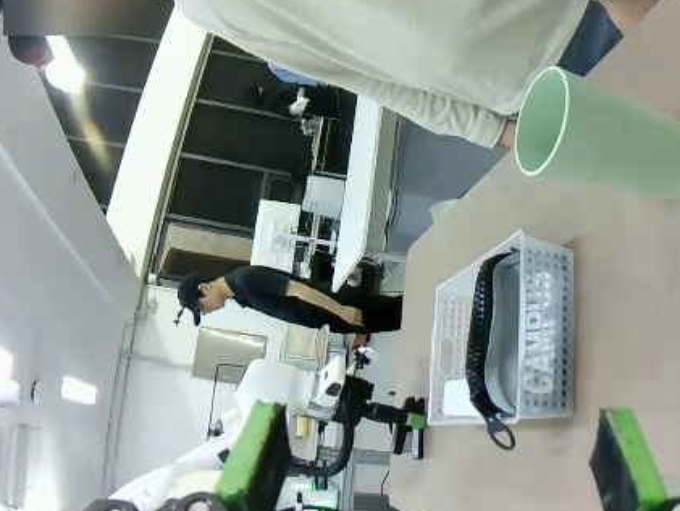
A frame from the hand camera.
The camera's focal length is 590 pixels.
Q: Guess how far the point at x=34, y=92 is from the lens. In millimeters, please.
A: 3207 mm
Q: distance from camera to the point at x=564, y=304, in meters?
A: 0.616 m
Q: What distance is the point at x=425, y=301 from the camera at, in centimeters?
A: 117.8 cm
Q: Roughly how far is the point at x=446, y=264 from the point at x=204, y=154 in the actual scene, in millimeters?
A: 5290 mm
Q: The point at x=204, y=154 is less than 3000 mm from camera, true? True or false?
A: false
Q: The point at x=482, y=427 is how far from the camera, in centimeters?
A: 80.8 cm
